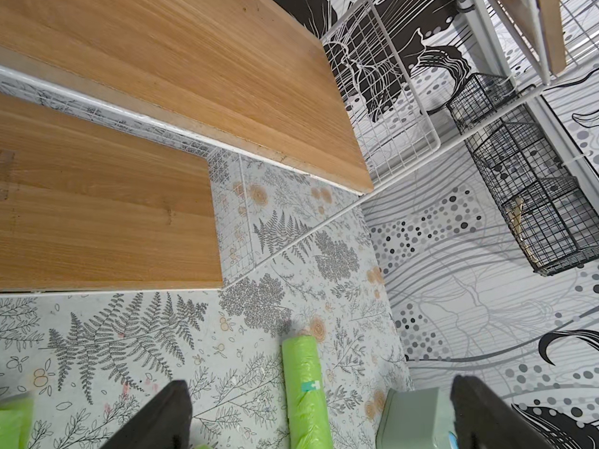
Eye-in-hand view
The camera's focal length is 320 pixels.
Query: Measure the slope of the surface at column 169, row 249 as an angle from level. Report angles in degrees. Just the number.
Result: 2
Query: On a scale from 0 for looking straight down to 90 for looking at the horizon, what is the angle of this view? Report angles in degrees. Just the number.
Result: 54
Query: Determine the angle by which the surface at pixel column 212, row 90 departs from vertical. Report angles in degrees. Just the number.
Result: 88
